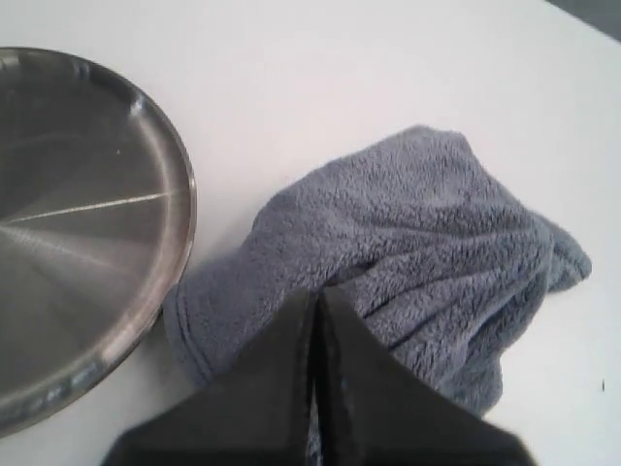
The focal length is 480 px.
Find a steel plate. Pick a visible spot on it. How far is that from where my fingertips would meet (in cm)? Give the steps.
Where the fingertips would meet: at (316, 348), depth ~ 12.0 cm
Steel plate: at (98, 180), depth ~ 32.8 cm
Forward = object depth - fingertip depth = 32.8 - 12.0 = 20.8 cm
Right of the fingertips ~ -14.5 cm
Down from the fingertips ~ -5.7 cm
Total distance = sqrt(forward**2 + right**2 + down**2) = sqrt(20.8**2 + (-14.5)**2 + (-5.7)**2) = 26.0 cm
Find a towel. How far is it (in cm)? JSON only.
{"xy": [444, 264], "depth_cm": 20.3}
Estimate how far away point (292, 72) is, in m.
0.393
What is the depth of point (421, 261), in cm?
20.2
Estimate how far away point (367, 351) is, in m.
0.085
